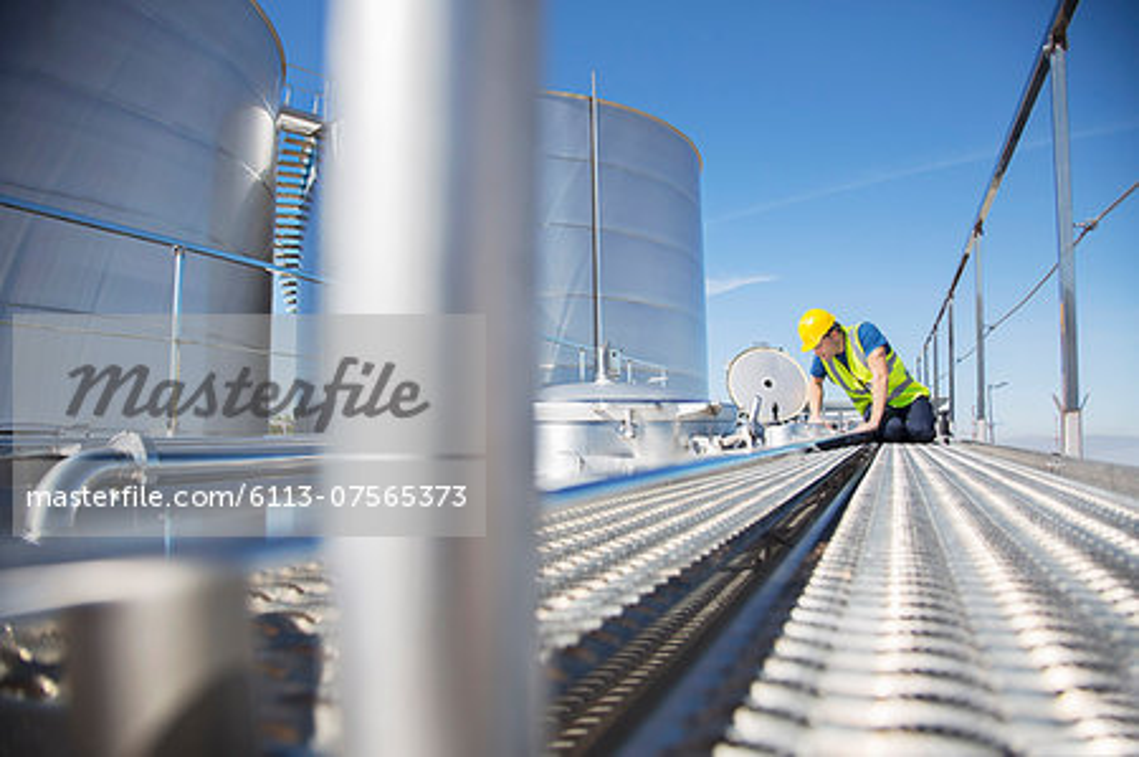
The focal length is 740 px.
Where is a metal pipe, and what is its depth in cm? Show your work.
Pixel: (1064, 251)
Endpoints: (1059, 34), (1074, 454)
Apparent size = sqrt((1074 - 1059)^2 + (454 - 34)^2) = 420 px
Actual size: about 116.2 cm
Distance = focal length * actual size / apparent size = 740 * 116.2 / 420 = 204.7 cm
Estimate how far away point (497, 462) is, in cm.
50.4
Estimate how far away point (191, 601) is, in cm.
51.4
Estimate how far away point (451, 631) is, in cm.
48.9
